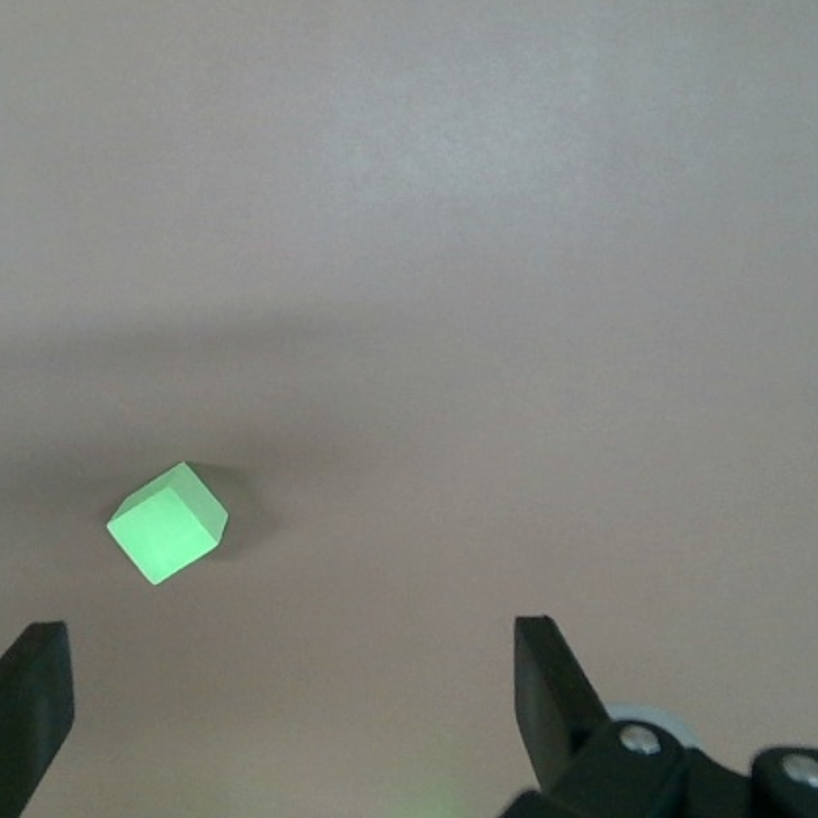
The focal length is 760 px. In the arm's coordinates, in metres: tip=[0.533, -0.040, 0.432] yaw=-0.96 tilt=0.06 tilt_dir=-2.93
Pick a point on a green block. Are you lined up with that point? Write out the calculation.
Green block: pixel (170, 524)
Going straight down, the gripper lands at: (338, 337)
Offset right in the picture ≈ -0.123 m
Offset up in the picture ≈ -0.129 m
Picture right, in the arm's axes = (cos(yaw), sin(yaw)) = (cos(-0.96), sin(-0.96)) = (0.574, -0.819)
Picture up, in the arm's axes = (-sin(yaw), cos(yaw)) = (0.819, 0.574)
Move = offset right · picture right + offset up · picture up = -0.123 · (0.574, -0.819) + (-0.129) · (0.819, 0.574) = (-0.176, 0.027) m
Target = tip + move = (0.533, -0.040) + (-0.176, 0.027) = (0.357, -0.013) m
Length of the move = √((-0.176)² + 0.027²) = 0.178 m
Lined up (within 0.02 m)? 0.178 ≥ 0.02, so no
